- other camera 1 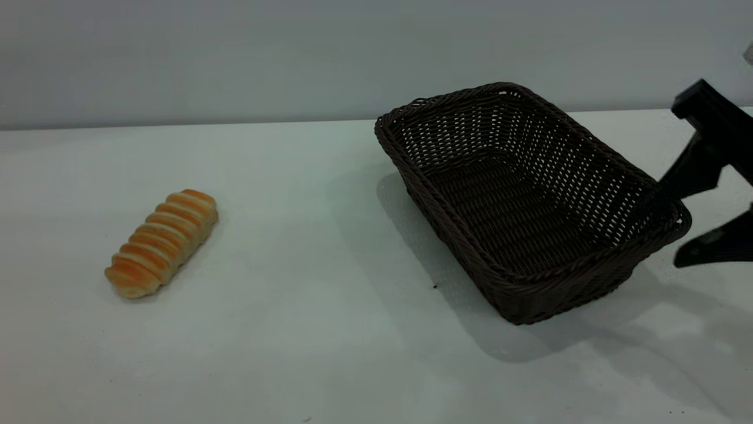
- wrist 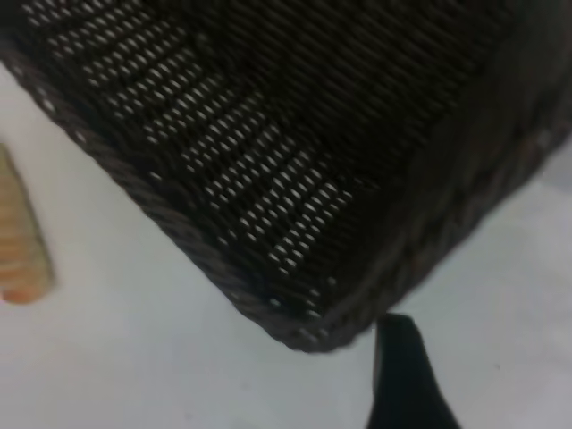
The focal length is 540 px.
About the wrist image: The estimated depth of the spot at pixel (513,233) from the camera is 25.7 centimetres.
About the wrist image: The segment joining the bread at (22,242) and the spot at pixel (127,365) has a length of 14.2 centimetres.
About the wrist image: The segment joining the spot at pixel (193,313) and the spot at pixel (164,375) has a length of 8.6 centimetres.
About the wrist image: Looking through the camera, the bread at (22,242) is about 47.4 centimetres away.
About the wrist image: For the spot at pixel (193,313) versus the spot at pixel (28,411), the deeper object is the spot at pixel (28,411).
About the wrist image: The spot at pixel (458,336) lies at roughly 29.2 centimetres from the camera.
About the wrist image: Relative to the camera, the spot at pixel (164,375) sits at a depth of 46.6 centimetres.
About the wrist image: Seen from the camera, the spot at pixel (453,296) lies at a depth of 28.6 centimetres.
